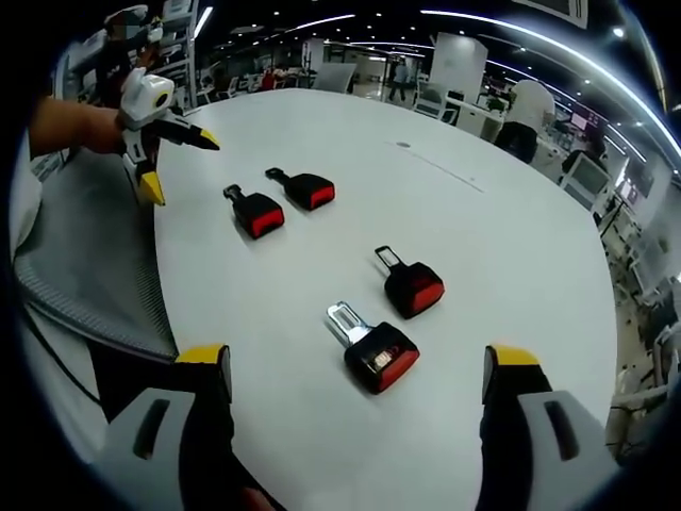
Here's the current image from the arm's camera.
[request] The spot at pixel (313, 108) or the spot at pixel (296, 167), which one's closer? Tell me briefly.
[reply] That would be the spot at pixel (296, 167).
[request] Where along the depth axis is the spot at pixel (320, 232), counting from the camera (m)? Tell me briefly.
[reply] Maybe 0.289 meters.
[request] Which has more distance from the camera: the spot at pixel (211, 294) or the spot at pixel (505, 283)? Tell me briefly.
[reply] The more distant is the spot at pixel (505, 283).
